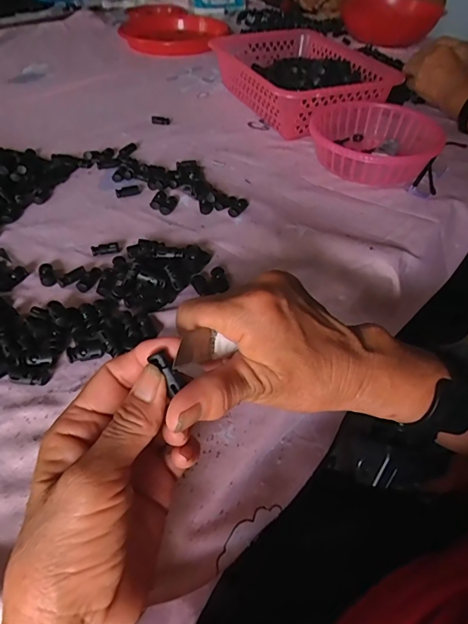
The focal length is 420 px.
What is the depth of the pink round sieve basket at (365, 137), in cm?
58.0
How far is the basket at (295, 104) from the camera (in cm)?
70.1
